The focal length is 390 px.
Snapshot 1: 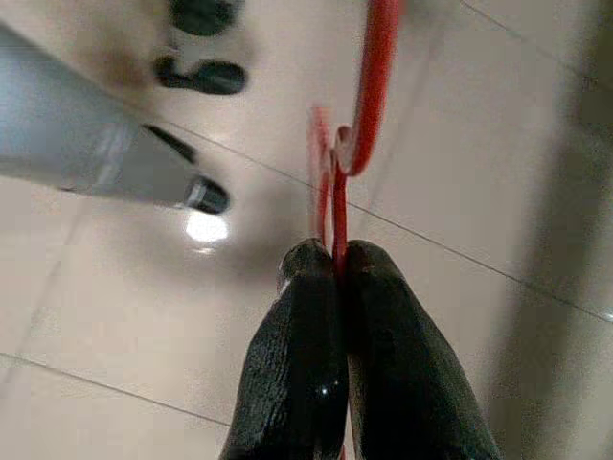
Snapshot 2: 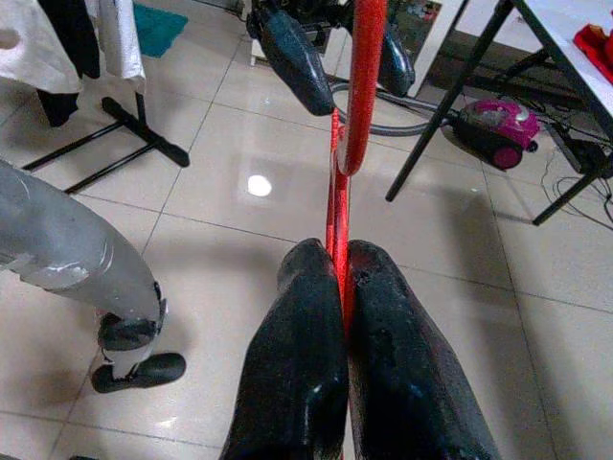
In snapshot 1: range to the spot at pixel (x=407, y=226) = 35.9in
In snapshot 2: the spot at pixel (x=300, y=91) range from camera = 6.8in
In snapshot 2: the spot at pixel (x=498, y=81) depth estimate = 38.0in
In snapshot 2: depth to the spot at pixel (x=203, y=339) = 35.6in
